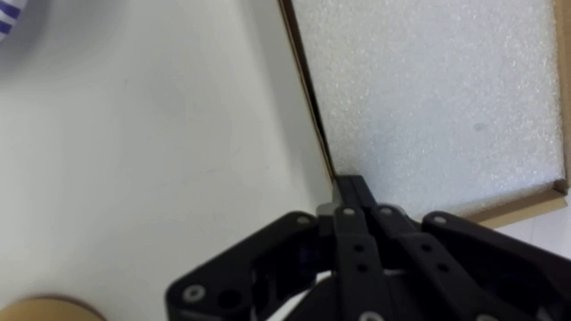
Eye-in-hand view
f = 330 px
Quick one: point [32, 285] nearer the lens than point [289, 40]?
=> nope
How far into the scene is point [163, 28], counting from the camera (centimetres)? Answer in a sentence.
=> The distance between the camera and point [163, 28] comes out to 18.3 cm.
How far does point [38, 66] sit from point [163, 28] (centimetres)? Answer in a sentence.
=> Point [38, 66] lies at a distance from point [163, 28] of about 7.3 cm.
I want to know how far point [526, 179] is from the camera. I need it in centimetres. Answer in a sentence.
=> From the viewpoint of this photo, point [526, 179] is 21.1 cm away.
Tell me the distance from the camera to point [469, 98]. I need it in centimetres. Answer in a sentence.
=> The photo places point [469, 98] at a depth of 19.1 cm.
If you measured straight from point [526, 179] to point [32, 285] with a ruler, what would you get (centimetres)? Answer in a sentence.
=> The estimated distance from point [32, 285] to point [526, 179] is 33.2 cm.
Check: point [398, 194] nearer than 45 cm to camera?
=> yep
